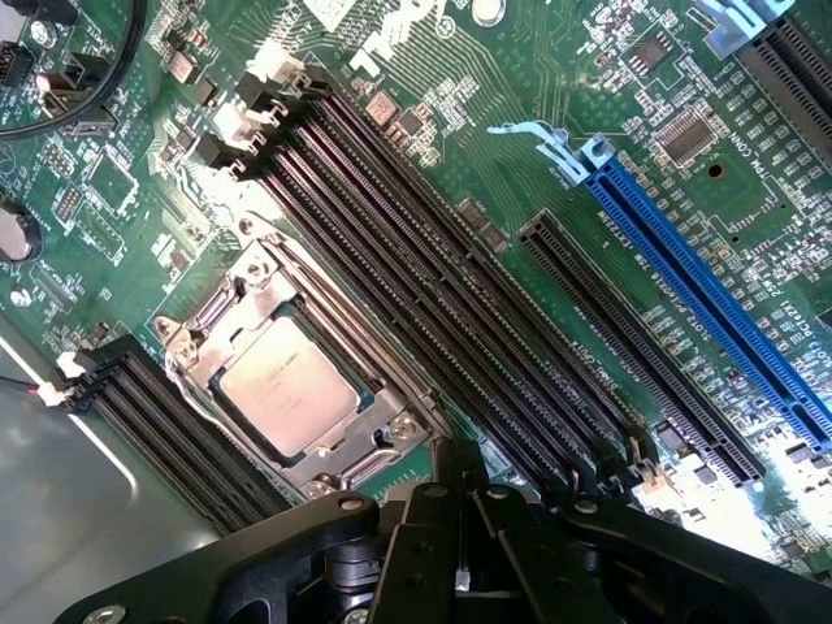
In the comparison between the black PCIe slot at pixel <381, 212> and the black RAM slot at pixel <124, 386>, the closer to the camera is the black PCIe slot.
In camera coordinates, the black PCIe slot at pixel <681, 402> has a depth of 13.5 cm.
